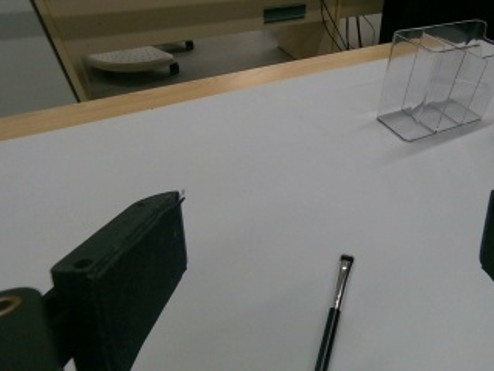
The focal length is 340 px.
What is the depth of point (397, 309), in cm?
22.4
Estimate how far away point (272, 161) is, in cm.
33.9
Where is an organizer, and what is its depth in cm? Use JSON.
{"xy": [446, 65], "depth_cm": 32.1}
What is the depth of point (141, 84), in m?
1.74
